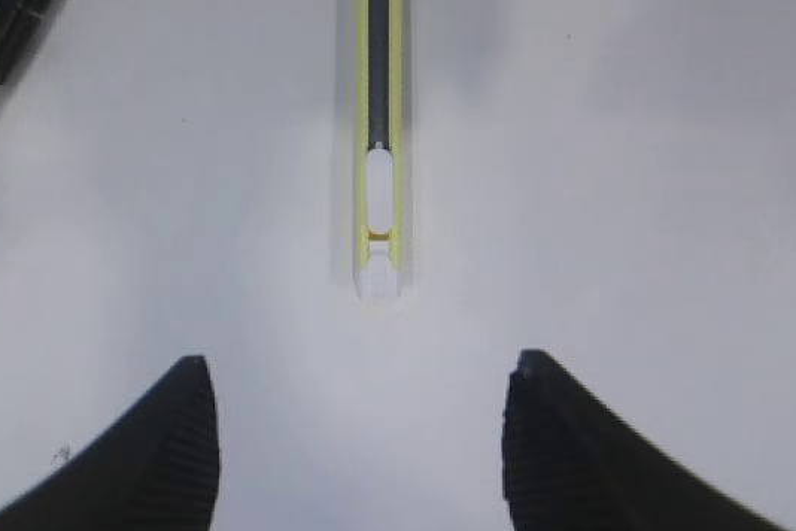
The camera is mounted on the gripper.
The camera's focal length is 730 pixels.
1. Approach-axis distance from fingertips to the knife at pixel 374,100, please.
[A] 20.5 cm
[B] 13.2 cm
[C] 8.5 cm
B
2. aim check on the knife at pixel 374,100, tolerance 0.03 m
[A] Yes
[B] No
A
